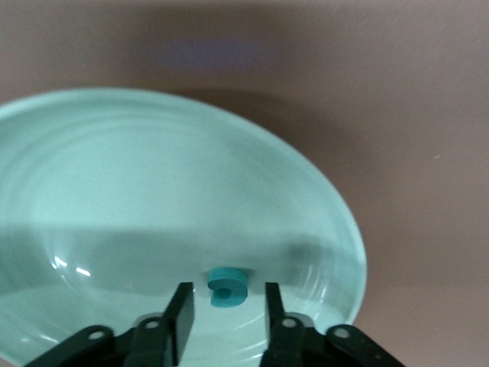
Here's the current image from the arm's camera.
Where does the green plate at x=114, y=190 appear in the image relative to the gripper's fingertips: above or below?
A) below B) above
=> B) above
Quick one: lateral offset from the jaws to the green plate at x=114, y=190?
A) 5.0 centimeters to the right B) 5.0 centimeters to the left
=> B) 5.0 centimeters to the left
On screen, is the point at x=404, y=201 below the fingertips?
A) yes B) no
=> B) no
